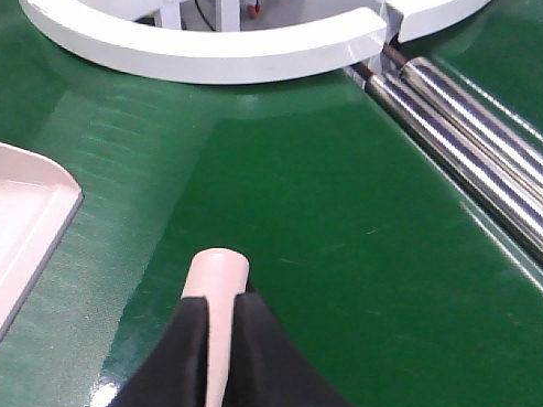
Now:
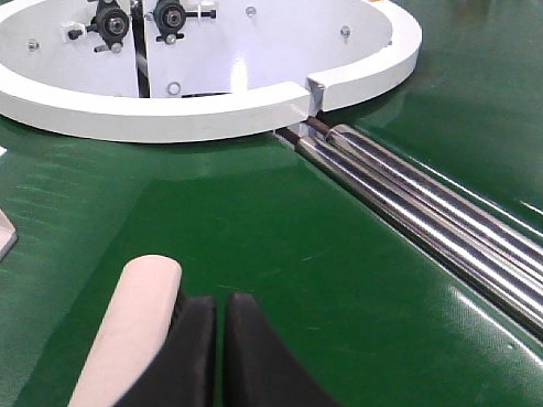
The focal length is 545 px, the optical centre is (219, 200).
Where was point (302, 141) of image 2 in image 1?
[374, 79]
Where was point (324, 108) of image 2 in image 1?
[401, 38]
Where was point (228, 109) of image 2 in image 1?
[296, 48]
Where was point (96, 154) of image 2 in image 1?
[156, 97]
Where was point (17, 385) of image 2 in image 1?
[97, 358]
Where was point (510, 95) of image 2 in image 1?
out of view
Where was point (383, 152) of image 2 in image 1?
[463, 97]
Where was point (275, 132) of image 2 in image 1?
[346, 67]
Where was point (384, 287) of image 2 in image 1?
[451, 268]
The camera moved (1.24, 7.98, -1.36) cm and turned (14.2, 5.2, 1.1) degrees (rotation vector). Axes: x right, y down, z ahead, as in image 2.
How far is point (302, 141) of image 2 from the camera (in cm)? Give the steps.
Same point in image 1: (374, 79)
Lens distortion: small
Without the rotation = (374, 79) rotated by (-14.2, -5.2, -1.1) degrees = (318, 215)
Disparity in y = 215 - 141 = 74 px
Pixels from centre = 215 - 200 = 15 px
Depth = (focal length * move down - pixels from centre * move ahead) / disparity = (545 * 7.98 - 15 * (-1.36)) / 74 = (4349.1 - (-20.4)) / 74 = 4369.5 / 74 = 59.0 cm
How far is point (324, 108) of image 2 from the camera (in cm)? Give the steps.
Same point in image 1: (401, 38)
Lens distortion: small
Without the rotation = (401, 38) rotated by (-14.2, -5.2, -1.1) degrees = (339, 177)
Disparity in y = 177 - 108 = 69 px
Pixels from centre = 177 - 200 = -23 px
Depth = (focal length * move down - pixels from centre * move ahead) / disparity = (545 * 7.98 - (-23) * (-1.36)) / 69 = (4349.1 - 31.28) / 69 = 4317.82 / 69 = 62.6 cm
